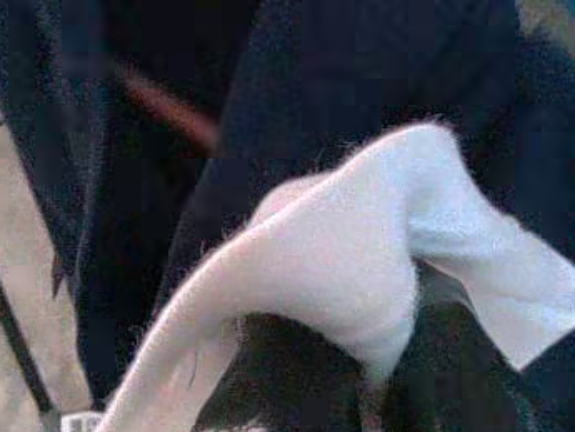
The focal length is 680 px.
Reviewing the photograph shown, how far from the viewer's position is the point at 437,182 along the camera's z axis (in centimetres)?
7.3

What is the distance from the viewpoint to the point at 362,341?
0.216ft

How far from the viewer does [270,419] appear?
0.060 meters

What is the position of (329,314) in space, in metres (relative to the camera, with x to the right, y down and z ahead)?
(0.004, 0.010, 0.065)

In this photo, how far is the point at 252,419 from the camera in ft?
0.198

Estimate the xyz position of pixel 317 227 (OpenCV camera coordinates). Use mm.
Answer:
(3, 1, 65)

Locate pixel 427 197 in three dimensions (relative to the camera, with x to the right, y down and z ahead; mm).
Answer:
(15, -2, 73)

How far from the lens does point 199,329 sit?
0.074m

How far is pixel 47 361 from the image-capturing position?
874 mm

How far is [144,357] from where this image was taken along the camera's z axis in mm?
80

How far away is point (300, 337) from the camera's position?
0.065 meters

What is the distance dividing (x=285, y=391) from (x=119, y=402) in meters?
0.034

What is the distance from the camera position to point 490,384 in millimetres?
62
